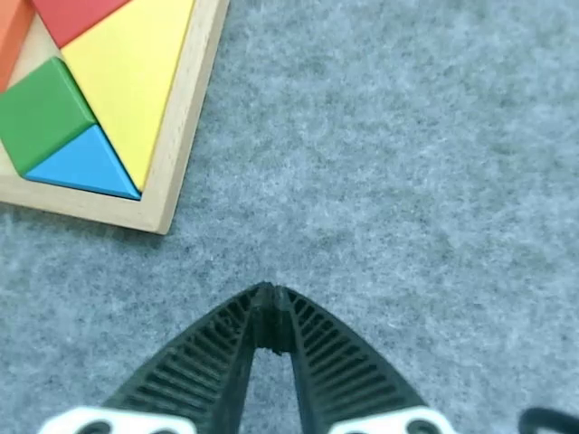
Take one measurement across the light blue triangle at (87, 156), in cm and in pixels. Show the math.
True size ≈ 2.4 cm
Endpoints: (82, 188), (93, 125)
Size in the image = √((93 − 82)² + (188 − 125)²) = 64 px
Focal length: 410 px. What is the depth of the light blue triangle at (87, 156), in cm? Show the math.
Distance = focal length × true size / size in the image = 410 × 2.4 / 64 = 15.4 cm
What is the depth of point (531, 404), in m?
0.125
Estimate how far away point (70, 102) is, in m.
0.153
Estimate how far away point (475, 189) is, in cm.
13.7
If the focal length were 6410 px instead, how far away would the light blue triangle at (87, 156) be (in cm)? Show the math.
Distance = focal length × true size / size in the image = 6410 × 2.4 / 64 = 240.4 cm
